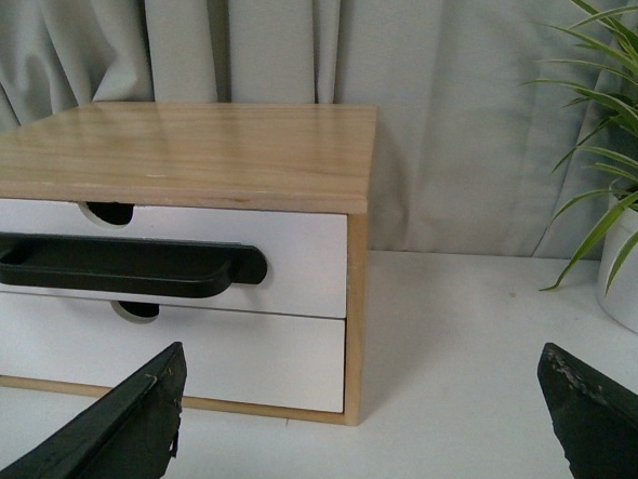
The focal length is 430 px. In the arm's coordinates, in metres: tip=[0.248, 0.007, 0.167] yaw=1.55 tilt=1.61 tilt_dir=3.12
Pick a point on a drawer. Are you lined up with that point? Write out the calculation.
Drawer: pixel (307, 257)
Spot straight below the gripper: below the image
Offset right in the image ≈ -0.017 m
Offset up in the image ≈ 0.167 m
Image right, in the arm's axes = (cos(yaw), sin(yaw)) = (cos(1.55), sin(1.55)) = (0.021, 1.000)
Image up, in the arm's axes = (-sin(yaw), cos(yaw)) = (-1.000, 0.021)
Move = offset right × image right + offset up × image up = -0.017 × (0.021, 1.000) + 0.167 × (-1.000, 0.021) = (-0.167, -0.013) m
Goal = tip + move = (0.248, 0.007) + (-0.167, -0.013) = (0.081, -0.006) m
Distance to move = √((-0.167)² + (-0.013)²) = 0.168 m
Lined up (within 0.02 m)? 0.168 ≥ 0.02, so no
